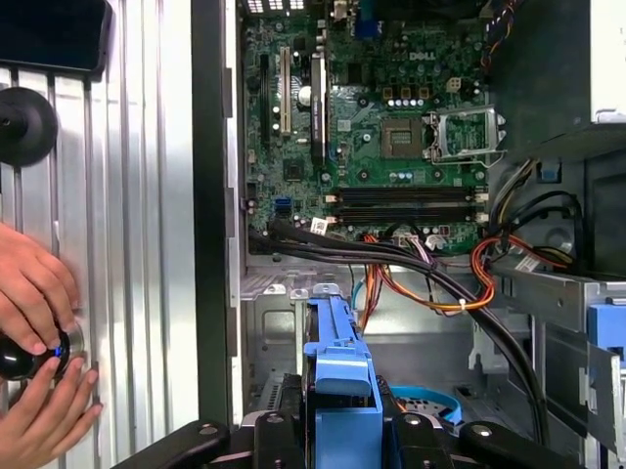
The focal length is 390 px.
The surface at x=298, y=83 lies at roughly 38.6 cm from the camera.
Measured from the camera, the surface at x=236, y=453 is 10.1 cm away.
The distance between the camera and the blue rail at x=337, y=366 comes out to 12.7 cm.
